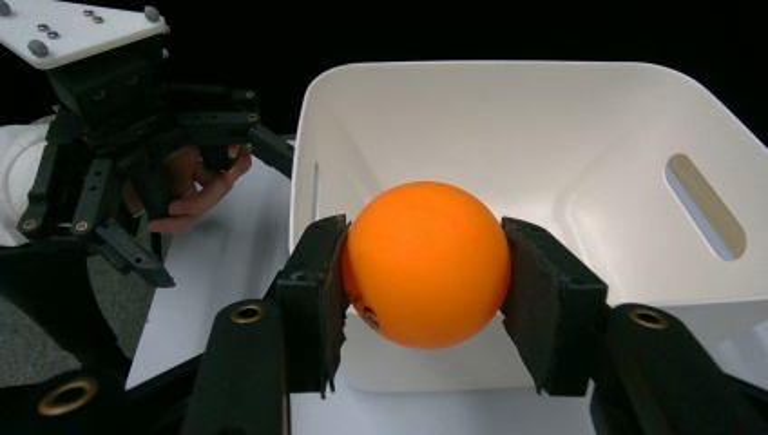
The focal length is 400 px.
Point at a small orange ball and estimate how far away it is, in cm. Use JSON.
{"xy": [424, 254], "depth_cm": 7.9}
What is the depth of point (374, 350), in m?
0.190
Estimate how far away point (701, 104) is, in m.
0.262
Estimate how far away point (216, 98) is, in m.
0.251
